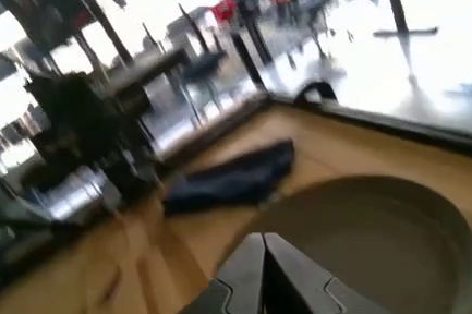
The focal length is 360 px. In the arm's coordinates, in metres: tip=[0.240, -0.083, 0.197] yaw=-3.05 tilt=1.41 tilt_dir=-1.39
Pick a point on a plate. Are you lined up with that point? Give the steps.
Plate: at (367, 241)
Spot straight below the gripper: below the picture
Error right in the picture: about 0.043 m
Error up in the picture: about 0.205 m
Picture right, in the arm's axes = (cos(yaw), sin(yaw)) = (cos(-3.05), sin(-3.05)) = (-0.996, -0.091)
Picture up, in the arm's axes = (-sin(yaw), cos(yaw)) = (0.091, -0.996)
Move = error right * picture right + error up * picture up = 0.043 * (-0.996, -0.091) + 0.205 * (0.091, -0.996) = (-0.024, -0.208) m
New position = tip + move = (0.240, -0.083) + (-0.024, -0.208) = (0.216, -0.291) m
Distance to move = sqrt((-0.024)^2 + (-0.208)^2) = 0.209 m
Lined up (within 0.02 m)? 0.209 >= 0.02, so no
